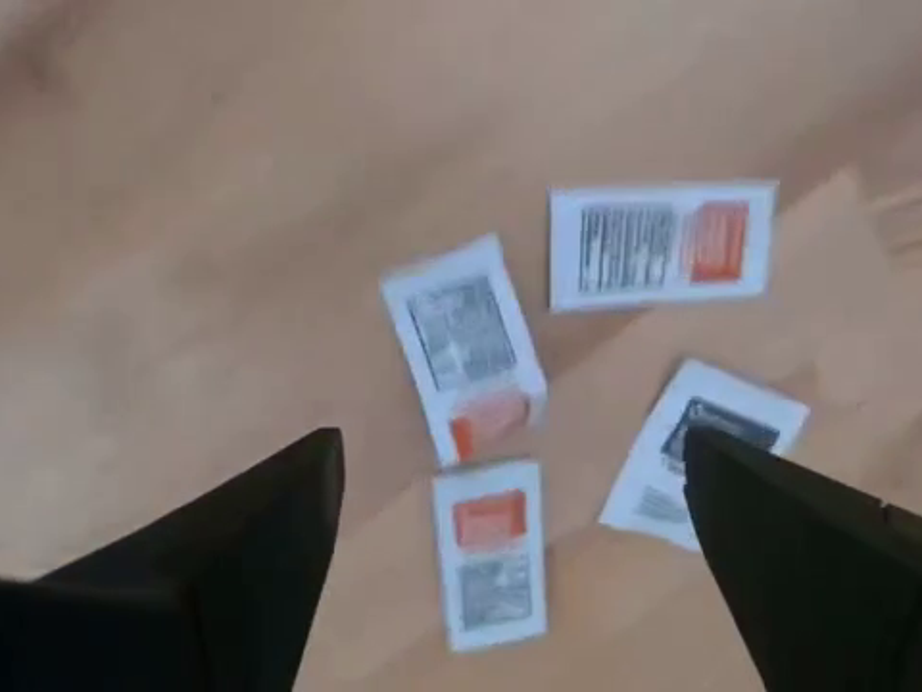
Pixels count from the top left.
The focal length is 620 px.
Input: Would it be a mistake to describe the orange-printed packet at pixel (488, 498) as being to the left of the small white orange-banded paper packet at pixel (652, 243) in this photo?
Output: No
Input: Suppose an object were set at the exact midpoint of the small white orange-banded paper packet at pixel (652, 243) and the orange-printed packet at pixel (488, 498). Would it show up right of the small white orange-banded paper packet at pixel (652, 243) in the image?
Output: No
